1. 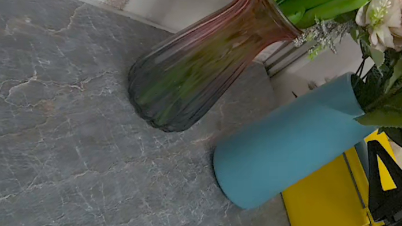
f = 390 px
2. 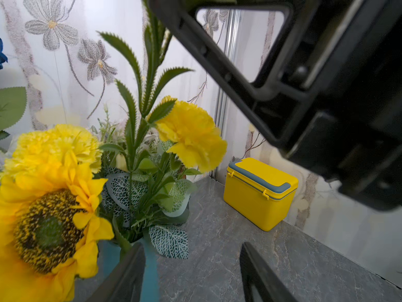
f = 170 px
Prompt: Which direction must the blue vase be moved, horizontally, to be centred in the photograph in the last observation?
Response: right

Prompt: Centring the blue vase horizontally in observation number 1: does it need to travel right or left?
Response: left

